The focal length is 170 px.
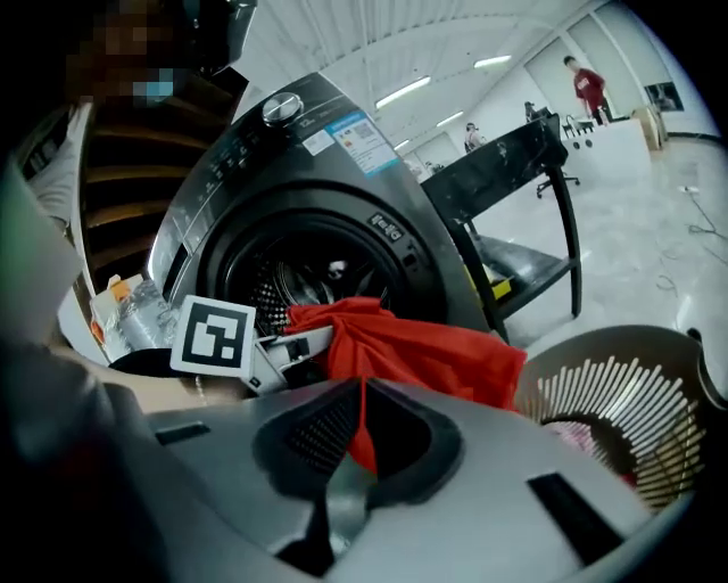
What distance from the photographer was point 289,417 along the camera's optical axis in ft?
0.191

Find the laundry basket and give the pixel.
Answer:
[620, 397]

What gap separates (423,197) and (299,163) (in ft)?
0.642

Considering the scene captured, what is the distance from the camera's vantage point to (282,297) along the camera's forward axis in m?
0.718

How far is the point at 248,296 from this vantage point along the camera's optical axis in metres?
0.333

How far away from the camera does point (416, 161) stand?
441.6 centimetres

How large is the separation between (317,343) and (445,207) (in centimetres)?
41.6

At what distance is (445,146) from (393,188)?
6.432 meters

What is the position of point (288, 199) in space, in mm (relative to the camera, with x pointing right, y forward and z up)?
(-121, 232, 143)

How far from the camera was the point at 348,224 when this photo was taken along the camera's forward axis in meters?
0.257

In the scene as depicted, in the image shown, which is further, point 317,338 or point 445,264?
point 445,264

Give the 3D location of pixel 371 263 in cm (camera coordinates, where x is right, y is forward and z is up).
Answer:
(0.7, 28.4, 4.9)

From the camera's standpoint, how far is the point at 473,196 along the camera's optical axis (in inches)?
14.13

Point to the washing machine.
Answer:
[319, 148]

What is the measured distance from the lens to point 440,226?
0.859 feet

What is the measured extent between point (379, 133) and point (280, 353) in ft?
1.076

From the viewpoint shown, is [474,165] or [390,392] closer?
[390,392]

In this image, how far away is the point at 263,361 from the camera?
135 mm
